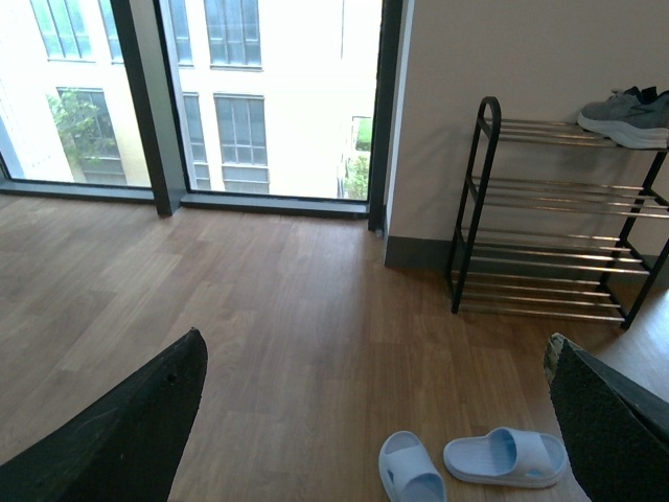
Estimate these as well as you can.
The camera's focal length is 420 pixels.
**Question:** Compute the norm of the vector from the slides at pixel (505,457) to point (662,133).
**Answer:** A string stretched from the slides at pixel (505,457) to point (662,133) would measure 696 millimeters.

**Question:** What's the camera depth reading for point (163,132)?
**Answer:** The camera's distance to point (163,132) comes out to 1543 millimeters.

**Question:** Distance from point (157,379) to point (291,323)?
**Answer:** The Euclidean distance from point (291,323) to point (157,379) measures 947 millimeters.

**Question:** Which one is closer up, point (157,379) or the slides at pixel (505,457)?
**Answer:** Checking point (157,379) against the slides at pixel (505,457), the one with less depth is point (157,379).

